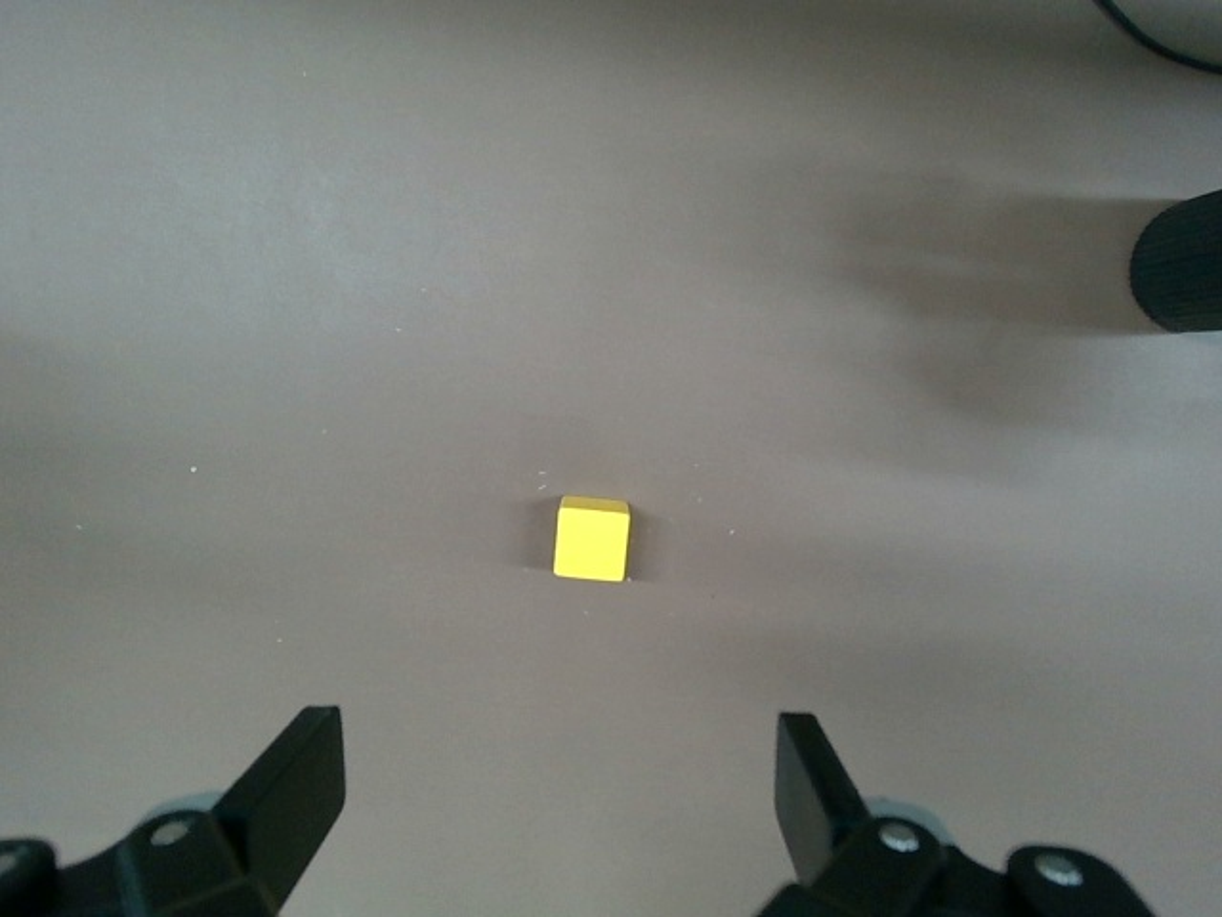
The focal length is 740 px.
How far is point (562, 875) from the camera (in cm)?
60.5
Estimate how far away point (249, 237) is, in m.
0.535
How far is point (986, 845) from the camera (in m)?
0.600
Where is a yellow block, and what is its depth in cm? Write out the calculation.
Pixel: (592, 526)
Endpoints: (588, 579), (596, 499)
Apparent size = √((596 - 588)² + (579 - 499)²) = 80 px
True size ≈ 5.7 cm
Distance = focal length · true size / apparent size = 740 · 5.7 / 80 = 52.7 cm
